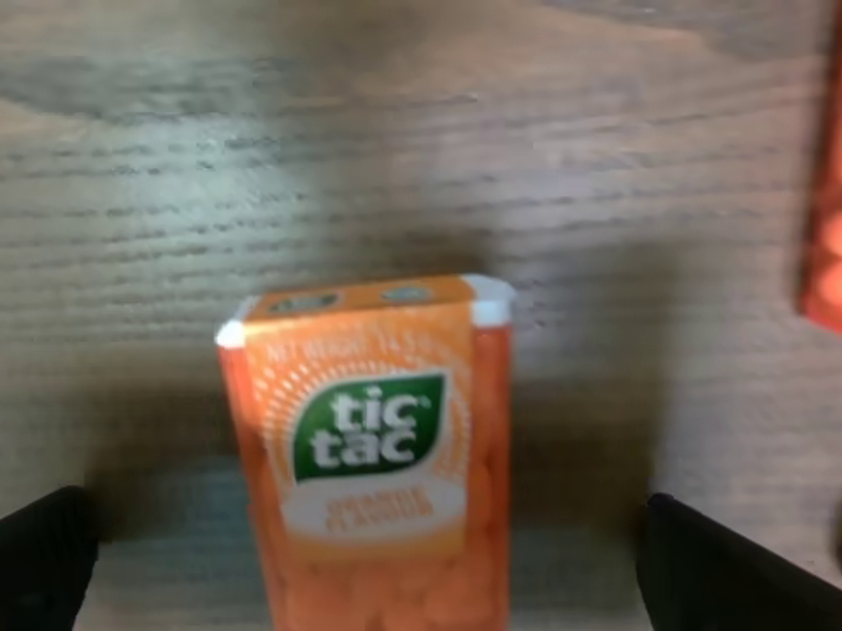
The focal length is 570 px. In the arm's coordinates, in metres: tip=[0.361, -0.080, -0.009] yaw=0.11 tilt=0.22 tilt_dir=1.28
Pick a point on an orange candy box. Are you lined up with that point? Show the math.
Orange candy box: pixel (374, 458)
Spot straight below the gripper: (354, 527)
Error right in the picture ~ 0.003 m
Error up in the picture ~ 0.020 m
Picture right, in the arm's axes = (cos(yaw), sin(yaw)) = (cos(0.11), sin(0.11)) = (0.994, 0.110)
Picture up, in the arm's axes = (-sin(yaw), cos(yaw)) = (-0.110, 0.994)
Move = error right * picture right + error up * picture up = 0.003 * (0.994, 0.110) + 0.020 * (-0.110, 0.994) = (0.001, 0.020) m
Goal = tip + move = (0.361, -0.080) + (0.001, 0.020) = (0.362, -0.060) m
Length of the move = sqrt(0.001**2 + 0.020**2) = 0.02002 m
Lined up (within 0.02 m)? 0.02002 >= 0.02, so no
